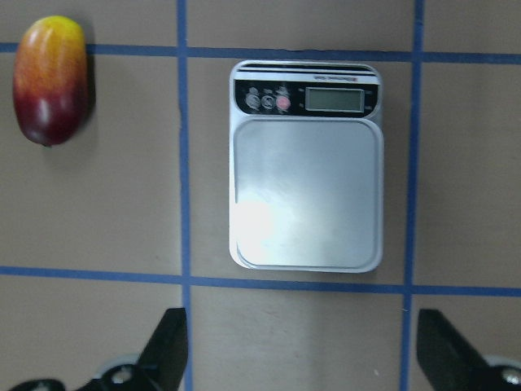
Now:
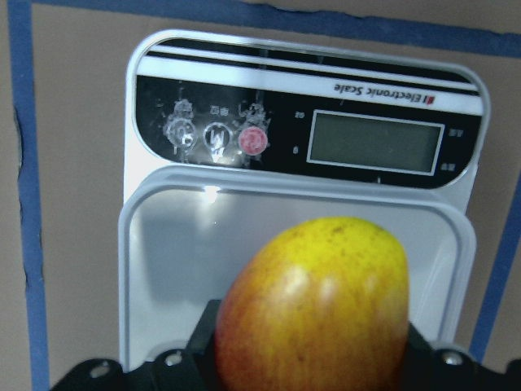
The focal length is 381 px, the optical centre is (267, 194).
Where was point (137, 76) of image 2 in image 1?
[234, 80]
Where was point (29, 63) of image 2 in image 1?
[185, 81]
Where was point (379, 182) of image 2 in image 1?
[339, 116]
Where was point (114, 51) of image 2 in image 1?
[220, 74]
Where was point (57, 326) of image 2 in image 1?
[190, 210]
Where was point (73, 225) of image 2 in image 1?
[200, 155]
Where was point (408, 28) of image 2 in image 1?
[345, 53]
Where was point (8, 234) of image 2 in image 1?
[170, 161]
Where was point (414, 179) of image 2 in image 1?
[353, 113]
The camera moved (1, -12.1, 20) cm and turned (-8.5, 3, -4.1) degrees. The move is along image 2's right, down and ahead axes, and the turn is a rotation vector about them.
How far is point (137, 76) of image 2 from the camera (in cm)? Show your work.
Same point in image 1: (234, 80)
Lens distortion: small
With the camera's turn undone = (234, 80) rotated by (8.5, -3, 4.1) degrees = (222, 11)
Parallax in x = 222 − 137 = 85 px
Pixels from centre = 222 − 267 = -45 px
Depth = (focal length × move right − pixels from centre × move ahead) ÷ parallax = (381 × 1 − (-45) × 20) ÷ 85 = (381 − (-900)) ÷ 85 = 1281 ÷ 85 = 15.1 cm
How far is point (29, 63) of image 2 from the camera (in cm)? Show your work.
Same point in image 1: (185, 81)
Lens distortion: small
With the camera's turn undone = (185, 81) rotated by (8.5, -3, 4.1) degrees = (169, 7)
Parallax in x = 169 − 29 = 140 px
Pixels from centre = 169 − 267 = -98 px
Depth = (focal length × move right − pixels from centre × move ahead) ÷ parallax = (381 × 1 − (-98) × 20) ÷ 140 = (381 − (-1960)) ÷ 140 = 2341 ÷ 140 = 16.7 cm
